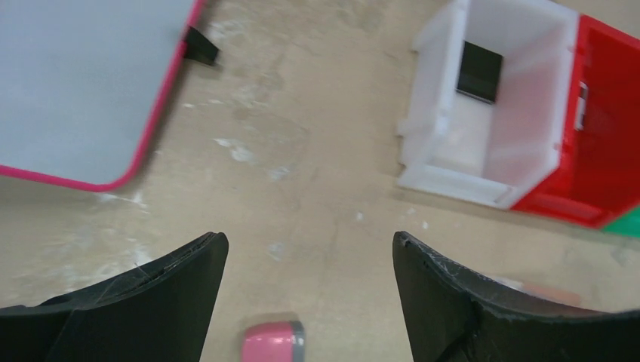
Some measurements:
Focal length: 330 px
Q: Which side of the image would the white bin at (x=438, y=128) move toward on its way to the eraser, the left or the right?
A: left
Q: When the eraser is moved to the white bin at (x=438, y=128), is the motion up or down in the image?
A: up
